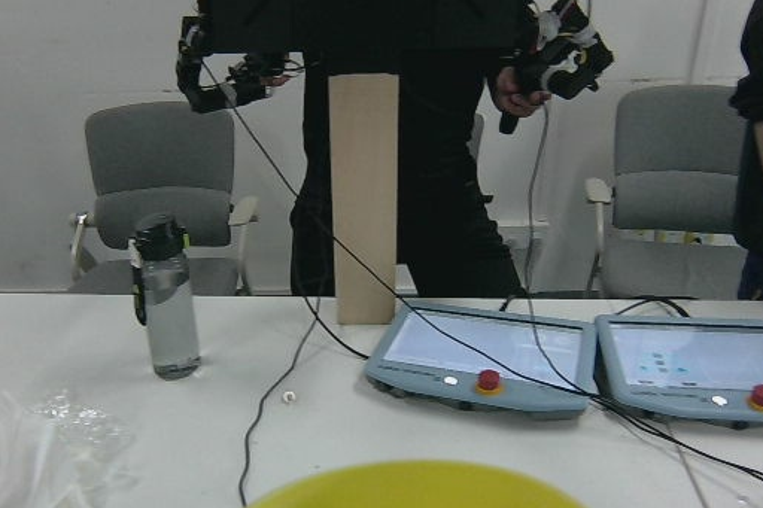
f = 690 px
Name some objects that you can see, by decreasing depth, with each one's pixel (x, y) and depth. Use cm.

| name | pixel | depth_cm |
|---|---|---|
| gray office chair | [663, 227] | 213.3 |
| gray office chair | [145, 158] | 204.5 |
| wooden board | [362, 106] | 96.8 |
| clear water bottle | [164, 300] | 94.0 |

